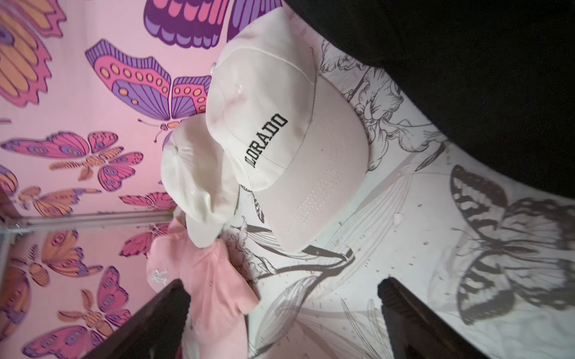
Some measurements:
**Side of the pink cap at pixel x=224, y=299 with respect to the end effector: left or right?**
With the gripper as reference, the pink cap at pixel x=224, y=299 sits to the left.

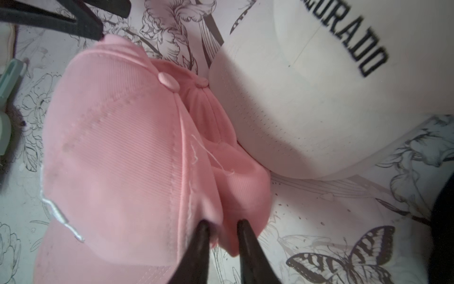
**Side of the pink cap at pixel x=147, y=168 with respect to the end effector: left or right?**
With the gripper as reference, the pink cap at pixel x=147, y=168 sits to the left.

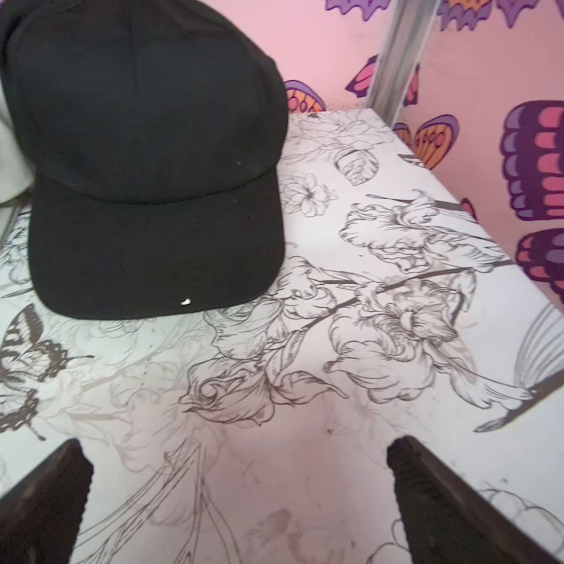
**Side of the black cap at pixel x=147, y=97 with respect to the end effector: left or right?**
With the gripper as reference, the black cap at pixel x=147, y=97 sits to the left.

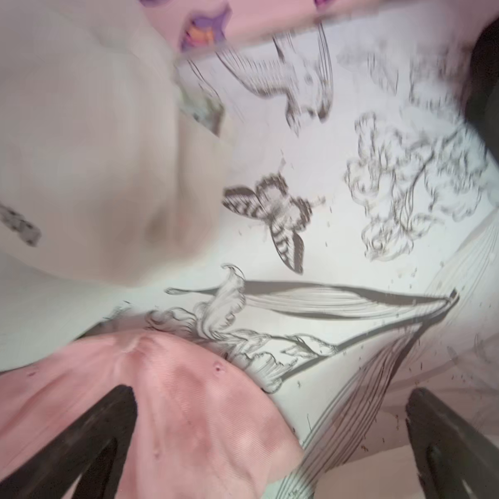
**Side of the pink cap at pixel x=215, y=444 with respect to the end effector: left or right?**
With the gripper as reference, the pink cap at pixel x=215, y=444 sits to the left.

